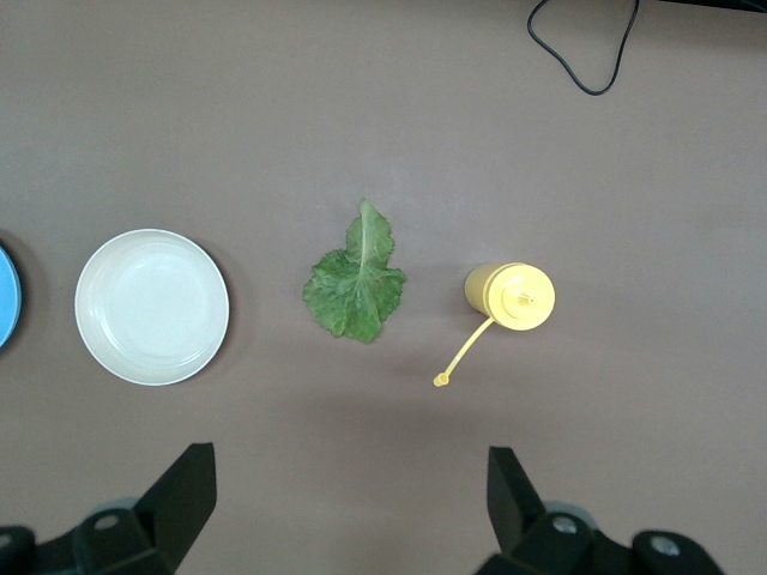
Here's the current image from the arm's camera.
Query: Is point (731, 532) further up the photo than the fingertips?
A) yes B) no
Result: B)
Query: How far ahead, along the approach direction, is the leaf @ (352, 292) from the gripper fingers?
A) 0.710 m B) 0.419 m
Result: B)
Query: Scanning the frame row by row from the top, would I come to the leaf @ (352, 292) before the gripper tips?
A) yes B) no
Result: A)
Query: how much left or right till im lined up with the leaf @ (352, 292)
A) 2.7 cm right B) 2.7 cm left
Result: B)
